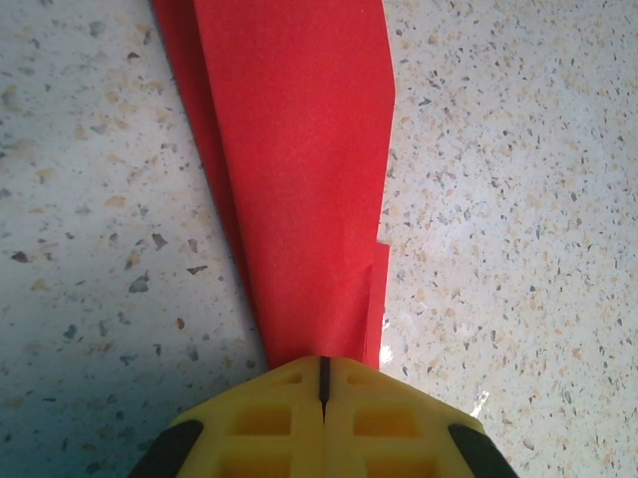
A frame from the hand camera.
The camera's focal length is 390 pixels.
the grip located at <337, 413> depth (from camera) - 2.6 in
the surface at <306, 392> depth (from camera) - 2.9 in
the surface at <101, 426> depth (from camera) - 2.9 in
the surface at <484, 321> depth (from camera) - 4.9 in
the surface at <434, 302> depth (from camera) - 4.6 in
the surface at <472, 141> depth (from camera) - 5.1 in
